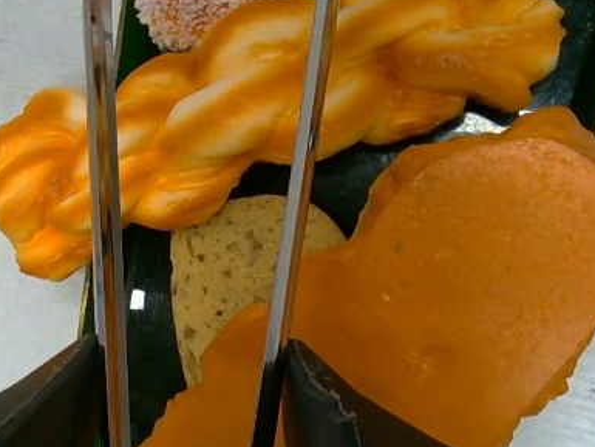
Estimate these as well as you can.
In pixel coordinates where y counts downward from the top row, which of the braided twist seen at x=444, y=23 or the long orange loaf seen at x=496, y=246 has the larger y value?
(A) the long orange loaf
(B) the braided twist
(A) the long orange loaf
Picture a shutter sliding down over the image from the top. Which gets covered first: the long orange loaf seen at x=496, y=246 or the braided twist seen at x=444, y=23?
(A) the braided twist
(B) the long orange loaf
(A) the braided twist
